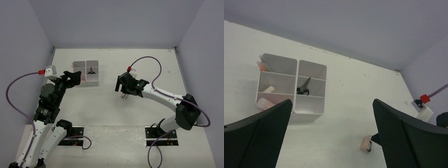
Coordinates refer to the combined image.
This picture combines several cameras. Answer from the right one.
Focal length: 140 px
> The spot at pixel (352,60) nearer to the lens than the black-handled scissors at (304,89)? True or false?
False.
> Please identify which of the spot at pixel (423,99) and the spot at pixel (337,124) is nearest the camera.
The spot at pixel (423,99).
> Who is nearer to the camera, the spot at pixel (271,70) or the spot at pixel (252,127)?
The spot at pixel (252,127).
> In this image, which is closer: the spot at pixel (368,26) or the white eraser at (268,89)?
The white eraser at (268,89).
> I need the actual distance from the white eraser at (268,89) to the black-handled scissors at (304,89), not the on-screen one.
0.107 meters.
